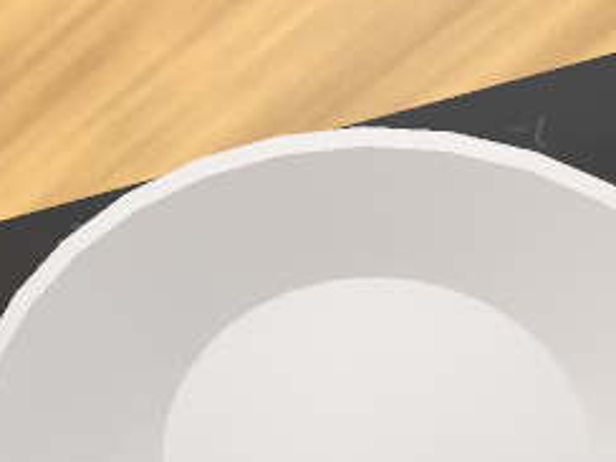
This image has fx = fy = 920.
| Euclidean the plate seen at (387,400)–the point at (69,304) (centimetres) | 6 |
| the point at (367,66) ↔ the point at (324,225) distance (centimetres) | 3 |
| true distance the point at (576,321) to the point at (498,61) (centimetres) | 5 |
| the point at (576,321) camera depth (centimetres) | 16 |
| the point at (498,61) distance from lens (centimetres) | 15 |
